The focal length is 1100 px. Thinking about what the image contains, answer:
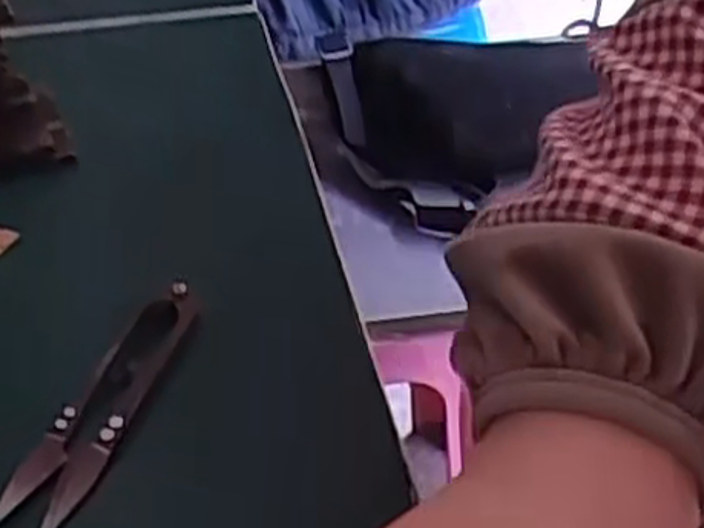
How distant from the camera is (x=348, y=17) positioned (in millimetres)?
1137

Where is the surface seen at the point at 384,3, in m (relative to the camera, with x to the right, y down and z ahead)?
(0.034, -0.272, 1.140)

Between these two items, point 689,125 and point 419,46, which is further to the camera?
point 419,46

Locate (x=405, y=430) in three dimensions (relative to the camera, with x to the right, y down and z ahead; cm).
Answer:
(6.6, 20.5, 135.3)

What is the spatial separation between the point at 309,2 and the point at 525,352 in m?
0.903

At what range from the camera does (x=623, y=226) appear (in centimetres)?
27.8

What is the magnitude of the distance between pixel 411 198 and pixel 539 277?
63.7 cm

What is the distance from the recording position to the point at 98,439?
0.321 m

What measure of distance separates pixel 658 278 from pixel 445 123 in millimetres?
671

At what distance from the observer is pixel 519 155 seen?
0.923m

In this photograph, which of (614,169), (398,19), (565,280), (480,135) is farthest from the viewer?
(398,19)

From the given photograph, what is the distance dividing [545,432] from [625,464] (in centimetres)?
1.9

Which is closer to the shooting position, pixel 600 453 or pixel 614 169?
pixel 600 453

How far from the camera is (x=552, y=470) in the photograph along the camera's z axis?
242 mm

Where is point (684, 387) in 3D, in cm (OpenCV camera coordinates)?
(7.6, 2.8, 25.0)

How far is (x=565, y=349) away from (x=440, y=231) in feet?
2.066

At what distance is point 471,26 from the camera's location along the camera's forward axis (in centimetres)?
124.9

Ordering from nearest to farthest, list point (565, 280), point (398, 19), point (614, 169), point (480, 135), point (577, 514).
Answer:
point (577, 514)
point (565, 280)
point (614, 169)
point (480, 135)
point (398, 19)

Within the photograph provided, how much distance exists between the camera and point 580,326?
0.256 m

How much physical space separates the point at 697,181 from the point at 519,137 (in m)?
0.647

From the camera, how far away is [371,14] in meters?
1.146

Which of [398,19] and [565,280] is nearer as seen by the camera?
[565,280]

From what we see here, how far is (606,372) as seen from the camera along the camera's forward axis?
0.250 metres
